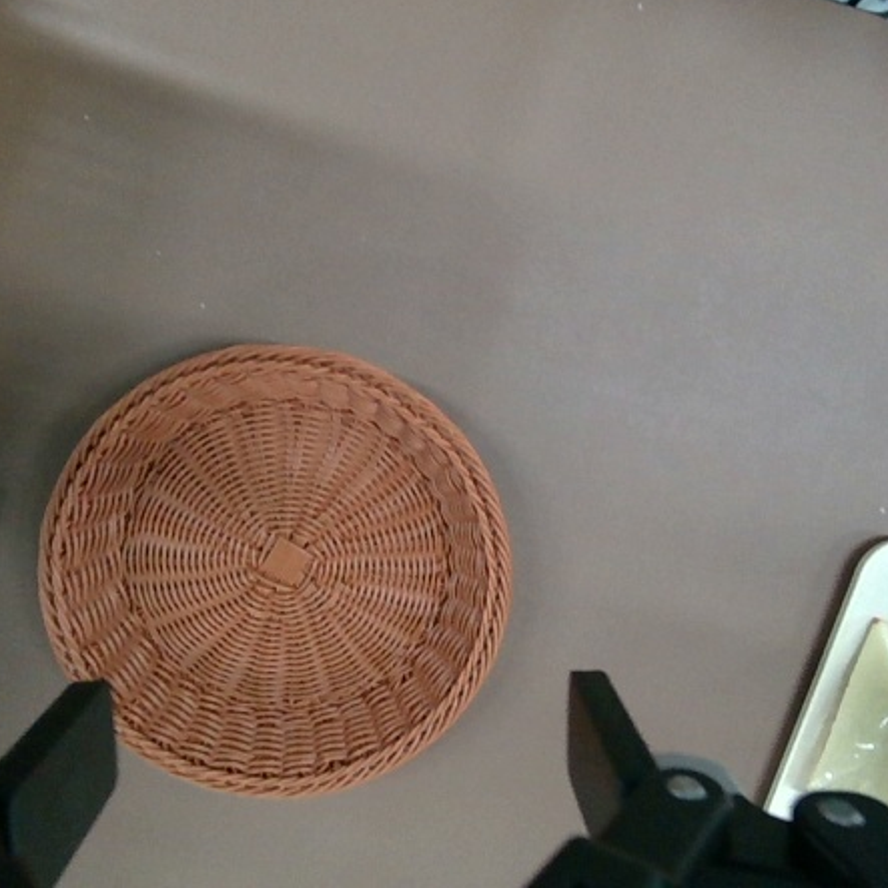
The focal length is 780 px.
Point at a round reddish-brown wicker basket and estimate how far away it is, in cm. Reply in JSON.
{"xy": [277, 556], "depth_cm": 52.4}
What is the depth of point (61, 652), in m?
0.484
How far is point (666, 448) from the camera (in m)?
0.554
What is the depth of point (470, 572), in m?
0.515
